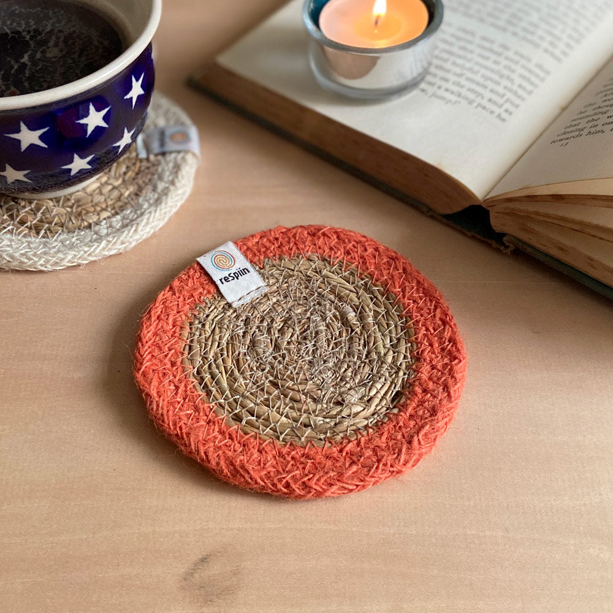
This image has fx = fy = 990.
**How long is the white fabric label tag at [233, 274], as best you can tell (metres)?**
0.022m

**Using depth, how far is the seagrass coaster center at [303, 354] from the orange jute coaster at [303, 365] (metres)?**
0.004m

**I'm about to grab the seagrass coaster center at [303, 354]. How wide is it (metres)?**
0.076m

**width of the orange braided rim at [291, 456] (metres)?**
0.105m

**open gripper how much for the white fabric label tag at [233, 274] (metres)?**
0.014m

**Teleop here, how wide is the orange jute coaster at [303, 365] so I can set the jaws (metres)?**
0.108m

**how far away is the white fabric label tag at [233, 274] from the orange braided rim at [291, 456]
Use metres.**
0.071m

